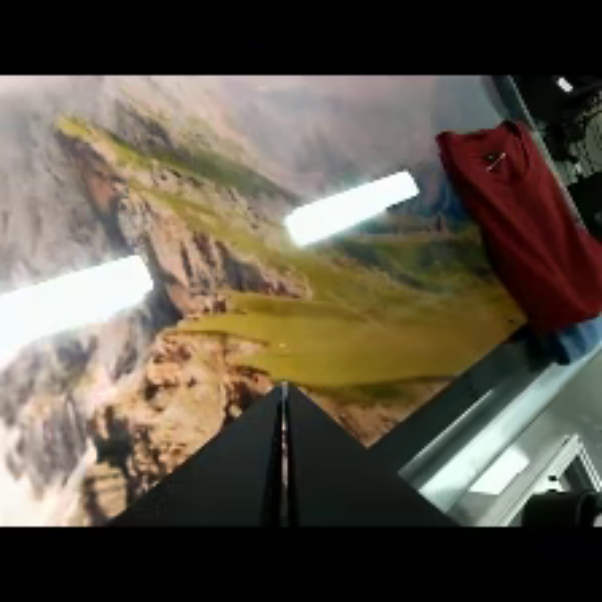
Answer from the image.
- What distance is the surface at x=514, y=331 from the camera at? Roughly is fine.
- 0.96m
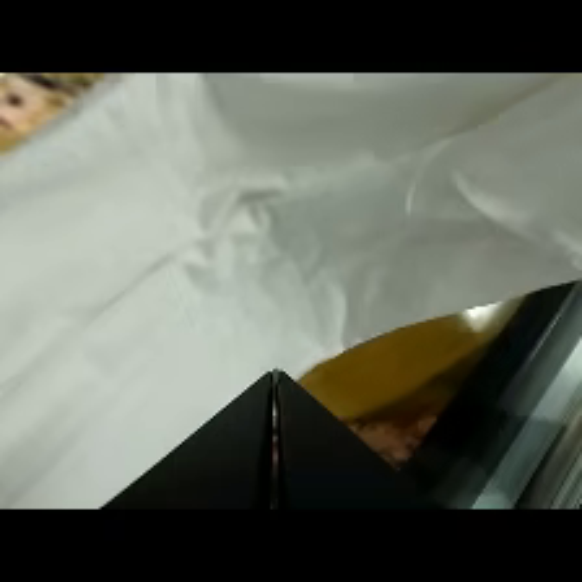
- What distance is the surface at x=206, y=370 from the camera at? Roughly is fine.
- 0.38m
